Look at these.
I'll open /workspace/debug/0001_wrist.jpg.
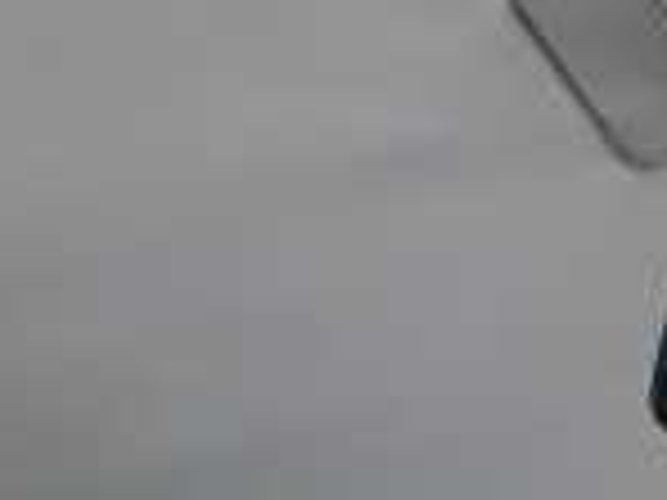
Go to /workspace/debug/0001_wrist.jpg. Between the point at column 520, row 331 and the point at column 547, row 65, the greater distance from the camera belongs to the point at column 547, row 65.
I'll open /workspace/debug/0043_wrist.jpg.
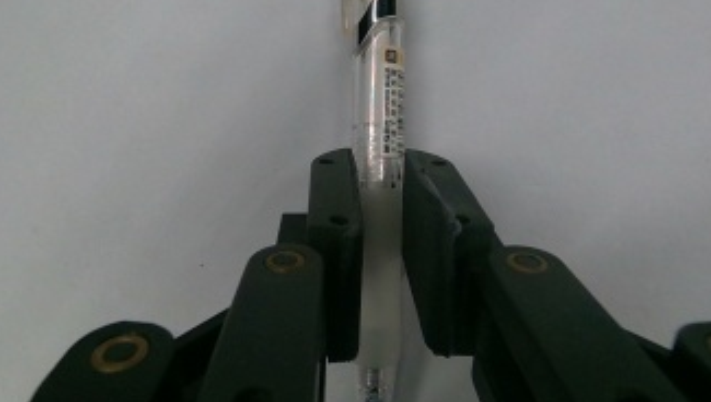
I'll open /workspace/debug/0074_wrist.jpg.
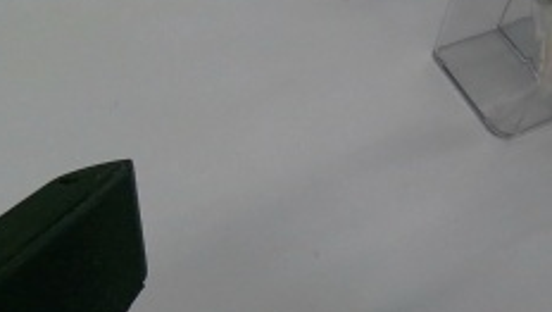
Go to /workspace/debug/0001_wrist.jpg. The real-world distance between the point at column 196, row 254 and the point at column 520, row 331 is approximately 3 inches.
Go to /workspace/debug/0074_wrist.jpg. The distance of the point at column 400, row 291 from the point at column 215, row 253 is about 3 inches.
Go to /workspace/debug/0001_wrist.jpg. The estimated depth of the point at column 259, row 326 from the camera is 8 inches.
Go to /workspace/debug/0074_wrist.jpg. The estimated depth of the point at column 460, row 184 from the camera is 8 inches.
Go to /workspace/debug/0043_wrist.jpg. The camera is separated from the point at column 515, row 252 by 3 inches.
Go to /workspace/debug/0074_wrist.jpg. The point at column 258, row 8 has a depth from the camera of 10 inches.
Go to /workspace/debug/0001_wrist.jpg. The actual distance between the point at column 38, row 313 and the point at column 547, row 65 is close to 6 inches.
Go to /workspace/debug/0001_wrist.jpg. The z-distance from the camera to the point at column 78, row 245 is 7 inches.
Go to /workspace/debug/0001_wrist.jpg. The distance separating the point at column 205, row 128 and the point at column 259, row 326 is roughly 2 inches.
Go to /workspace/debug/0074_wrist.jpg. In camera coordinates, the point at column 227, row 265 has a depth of 7 inches.
